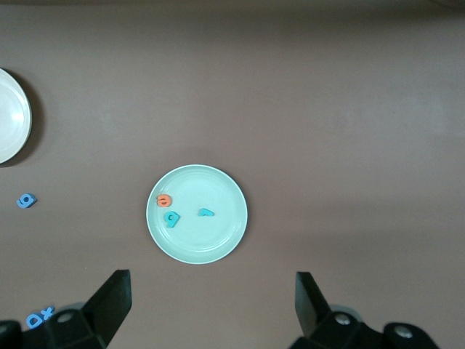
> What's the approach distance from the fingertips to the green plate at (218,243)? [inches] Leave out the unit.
15.7
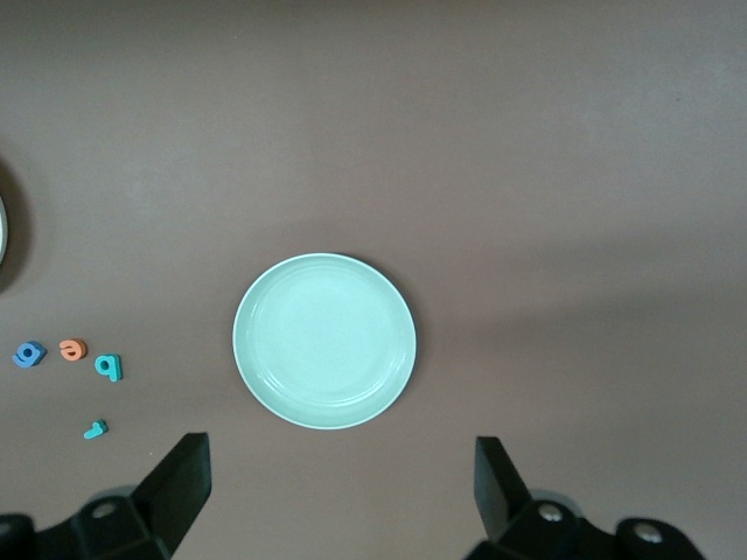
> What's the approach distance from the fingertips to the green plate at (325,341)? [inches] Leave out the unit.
13.5
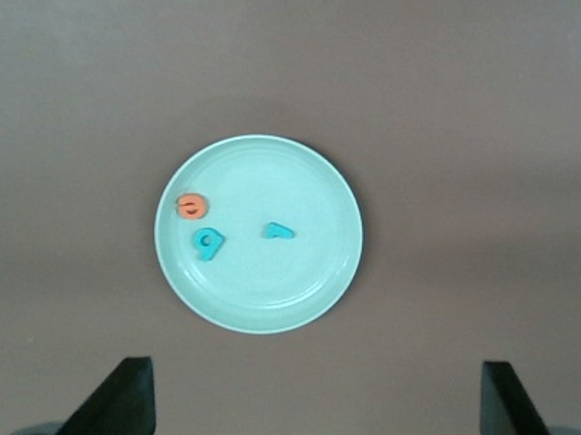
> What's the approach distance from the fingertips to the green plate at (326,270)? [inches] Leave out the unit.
15.4
